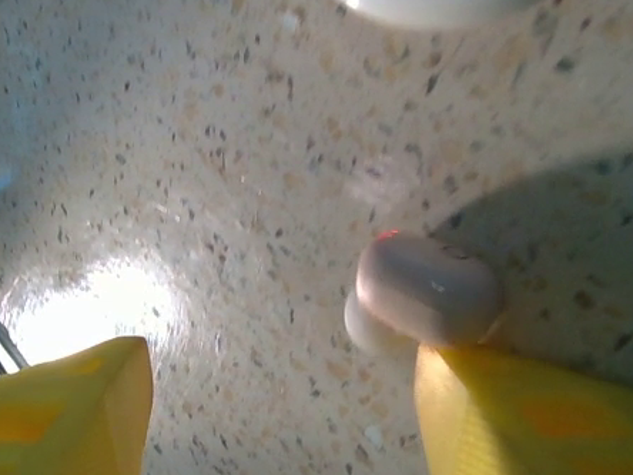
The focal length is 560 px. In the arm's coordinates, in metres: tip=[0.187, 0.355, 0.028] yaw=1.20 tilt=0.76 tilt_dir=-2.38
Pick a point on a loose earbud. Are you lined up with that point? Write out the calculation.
Loose earbud: pixel (425, 293)
Spot straight below the gripper: (344, 327)
Offset right in the picture ≈ 0.022 m
Offset up in the picture ≈ 0.016 m
Picture right, in the arm's axes = (cos(yaw), sin(yaw)) = (cos(1.20), sin(1.20)) = (0.362, 0.932)
Picture up, in the arm's axes = (-sin(yaw), cos(yaw)) = (-0.932, 0.362)
Move = offset right × picture right + offset up × picture up = 0.022 × (0.362, 0.932) + 0.016 × (-0.932, 0.362) = (-0.007, 0.026) m
Target = tip + move = (0.187, 0.355) + (-0.007, 0.026) = (0.180, 0.381) m
Length of the move = √((-0.007)² + 0.026²) = 0.027 m
Lined up (within 0.02 m)? 0.027 ≥ 0.02, so no
